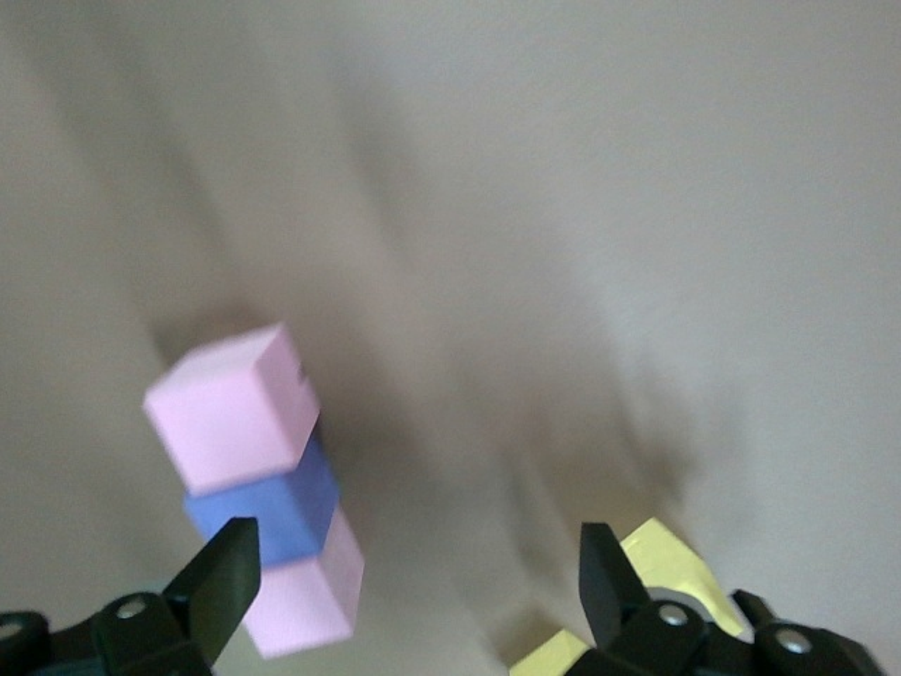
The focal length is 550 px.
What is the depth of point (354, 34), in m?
0.266
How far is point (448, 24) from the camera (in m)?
0.265
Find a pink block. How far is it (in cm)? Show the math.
Position in the image: (232, 411)
Endpoints: (161, 436), (312, 386)
Span in pixels = sqrt((312 - 161)^2 + (436 - 386)^2) = 159 px
Physical span ≈ 8.5 cm
Depth = focal length * physical span / span in pixels = 550 * 8.5 / 159 = 29.4 cm
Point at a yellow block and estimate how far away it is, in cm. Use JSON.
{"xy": [565, 655], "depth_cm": 39.2}
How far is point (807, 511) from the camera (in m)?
0.372
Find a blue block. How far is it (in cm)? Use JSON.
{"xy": [292, 506], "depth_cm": 29.5}
